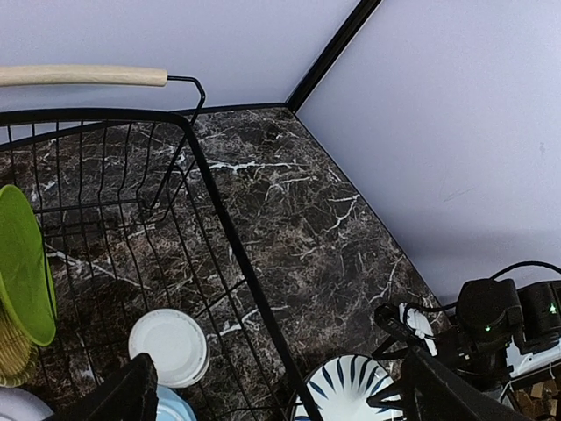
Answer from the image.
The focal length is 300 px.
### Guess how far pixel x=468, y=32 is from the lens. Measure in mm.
460

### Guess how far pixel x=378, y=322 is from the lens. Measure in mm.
338

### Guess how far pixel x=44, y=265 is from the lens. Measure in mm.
257

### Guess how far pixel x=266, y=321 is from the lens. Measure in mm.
231

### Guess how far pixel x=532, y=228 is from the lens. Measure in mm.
480

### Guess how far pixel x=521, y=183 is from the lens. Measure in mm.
479

